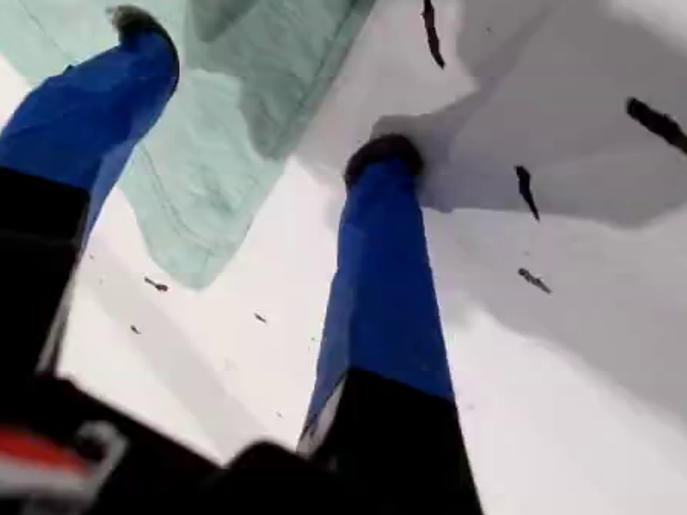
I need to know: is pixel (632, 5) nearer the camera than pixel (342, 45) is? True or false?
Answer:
True
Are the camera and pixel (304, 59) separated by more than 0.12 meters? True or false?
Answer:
True
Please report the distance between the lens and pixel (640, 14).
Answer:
0.117 meters
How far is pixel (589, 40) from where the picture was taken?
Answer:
0.124 meters
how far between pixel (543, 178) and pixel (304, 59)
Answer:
0.060 meters
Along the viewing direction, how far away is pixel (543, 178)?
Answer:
0.144 meters
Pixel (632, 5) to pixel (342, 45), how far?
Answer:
0.061 meters
